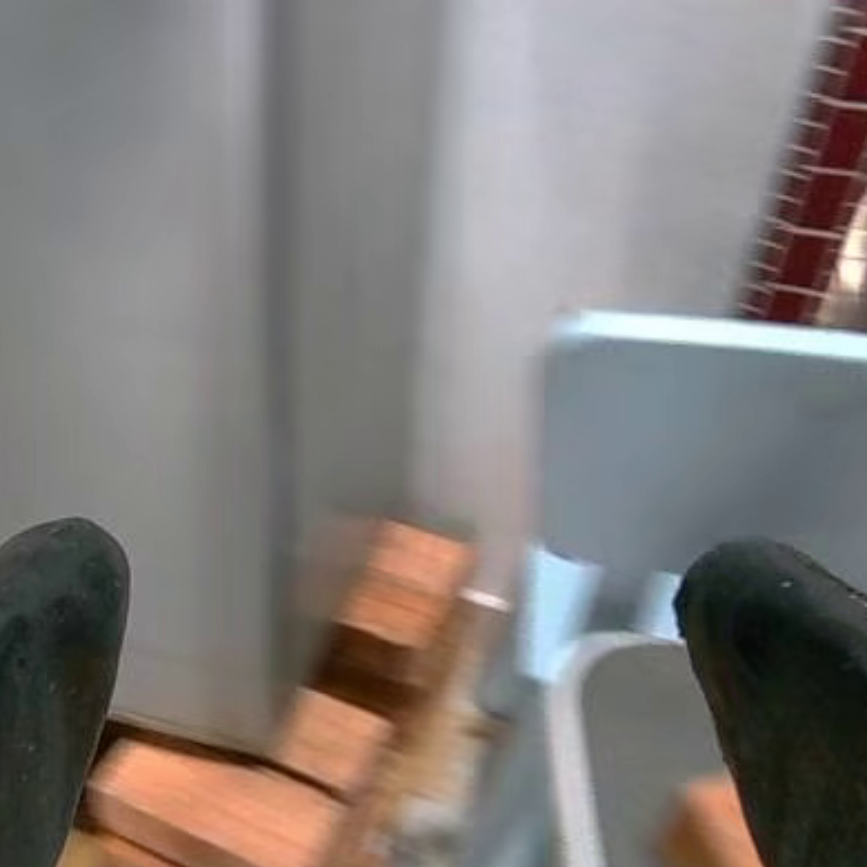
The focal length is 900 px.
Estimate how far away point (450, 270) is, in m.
0.872
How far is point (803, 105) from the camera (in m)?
0.703
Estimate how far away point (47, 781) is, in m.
0.076
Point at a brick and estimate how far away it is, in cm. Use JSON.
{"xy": [258, 832], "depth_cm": 71.8}
